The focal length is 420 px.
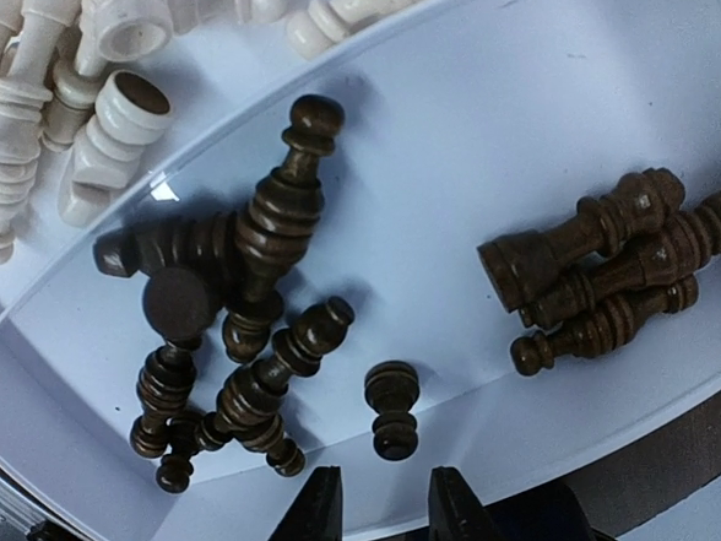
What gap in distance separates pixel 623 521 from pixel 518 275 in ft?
0.75

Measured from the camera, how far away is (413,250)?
9.9cm

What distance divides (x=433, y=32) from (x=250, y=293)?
6.9 centimetres

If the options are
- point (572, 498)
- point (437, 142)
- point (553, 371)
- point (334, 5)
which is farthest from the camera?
point (572, 498)

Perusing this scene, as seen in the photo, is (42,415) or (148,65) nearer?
(148,65)

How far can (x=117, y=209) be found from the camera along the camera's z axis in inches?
3.48

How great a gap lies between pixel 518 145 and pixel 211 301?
0.07 m

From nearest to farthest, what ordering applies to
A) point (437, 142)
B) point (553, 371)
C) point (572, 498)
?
point (437, 142)
point (553, 371)
point (572, 498)

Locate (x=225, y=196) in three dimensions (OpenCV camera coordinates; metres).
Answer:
(-0.032, -0.017, 0.093)

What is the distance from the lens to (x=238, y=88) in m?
0.08

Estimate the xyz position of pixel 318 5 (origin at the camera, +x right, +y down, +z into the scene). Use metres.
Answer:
(-0.008, -0.048, 0.065)

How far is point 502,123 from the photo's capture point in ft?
0.28

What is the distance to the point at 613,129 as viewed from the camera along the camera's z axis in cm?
8.3

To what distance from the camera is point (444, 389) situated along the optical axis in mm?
121

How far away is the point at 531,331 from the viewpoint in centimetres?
11.1

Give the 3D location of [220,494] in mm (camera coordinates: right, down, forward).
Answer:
(-55, 86, 138)

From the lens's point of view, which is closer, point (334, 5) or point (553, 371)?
point (334, 5)

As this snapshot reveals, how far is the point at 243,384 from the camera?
105mm

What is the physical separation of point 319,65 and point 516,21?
0.04 meters

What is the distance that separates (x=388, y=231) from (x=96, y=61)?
0.251 ft

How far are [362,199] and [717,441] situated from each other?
237mm

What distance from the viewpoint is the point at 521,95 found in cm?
8.1
